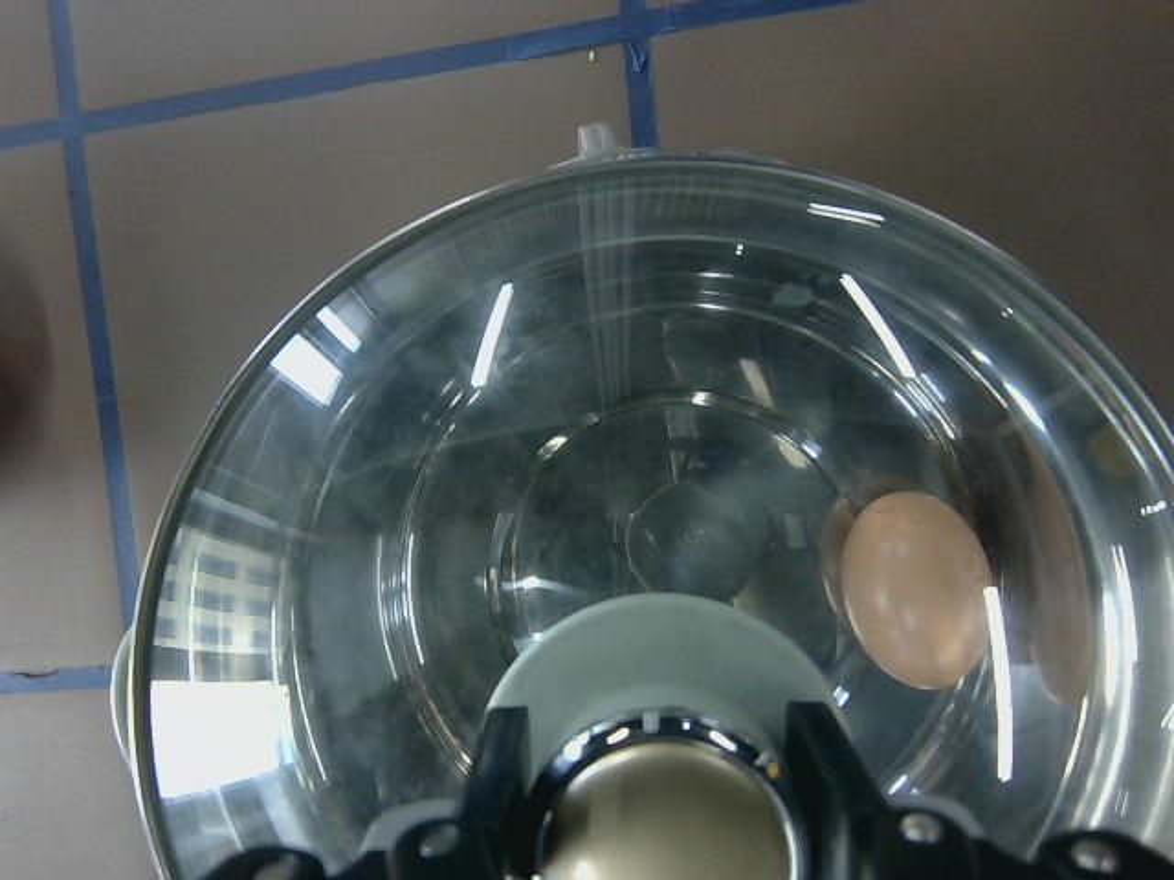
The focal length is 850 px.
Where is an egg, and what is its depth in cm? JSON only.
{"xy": [914, 569], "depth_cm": 24.4}
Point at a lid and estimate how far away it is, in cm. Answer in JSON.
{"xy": [747, 384], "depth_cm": 27.7}
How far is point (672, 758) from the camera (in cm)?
13.0
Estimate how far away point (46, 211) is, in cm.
36.1
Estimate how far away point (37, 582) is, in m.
0.370
